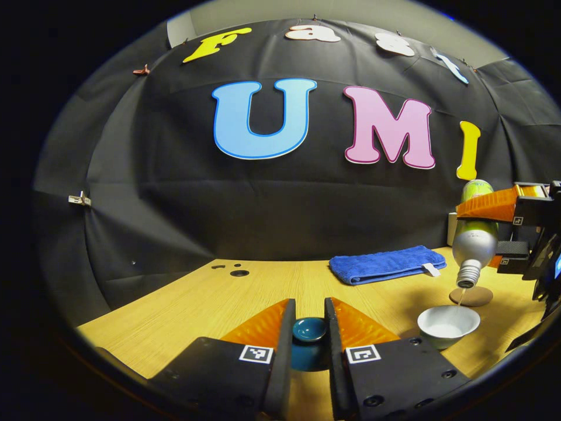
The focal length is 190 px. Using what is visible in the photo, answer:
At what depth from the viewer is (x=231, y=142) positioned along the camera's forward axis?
1.749 ft

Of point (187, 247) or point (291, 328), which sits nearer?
point (291, 328)

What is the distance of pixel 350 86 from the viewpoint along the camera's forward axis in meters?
0.468

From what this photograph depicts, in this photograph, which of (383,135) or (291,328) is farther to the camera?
(383,135)

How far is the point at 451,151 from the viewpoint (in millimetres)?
476

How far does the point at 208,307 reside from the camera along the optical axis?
29.3 centimetres

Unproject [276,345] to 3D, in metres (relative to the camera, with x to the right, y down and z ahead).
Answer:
(-0.006, 0.078, 0.073)

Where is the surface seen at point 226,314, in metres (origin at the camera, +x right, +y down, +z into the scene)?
(-0.103, 0.204, 0.274)

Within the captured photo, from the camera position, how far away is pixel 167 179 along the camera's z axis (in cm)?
56.8

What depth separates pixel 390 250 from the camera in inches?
23.47

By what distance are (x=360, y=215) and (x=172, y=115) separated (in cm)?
78.5

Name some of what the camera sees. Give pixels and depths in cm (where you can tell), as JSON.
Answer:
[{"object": "wooden table", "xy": [199, 304], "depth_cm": 30.2}, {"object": "dark teal teacup lid", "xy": [309, 330], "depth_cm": 10.0}, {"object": "pale container", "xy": [452, 227], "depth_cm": 54.0}, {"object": "bottle", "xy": [472, 240]}, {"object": "round brown coaster", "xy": [471, 296]}, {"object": "open teacup", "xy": [448, 325]}]

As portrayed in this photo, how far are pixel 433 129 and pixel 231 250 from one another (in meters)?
0.917

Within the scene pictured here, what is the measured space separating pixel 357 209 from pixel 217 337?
0.549 m

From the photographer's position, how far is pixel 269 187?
1.867 ft

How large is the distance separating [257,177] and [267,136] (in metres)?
0.145

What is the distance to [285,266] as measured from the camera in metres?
0.574

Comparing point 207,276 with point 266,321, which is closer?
point 266,321
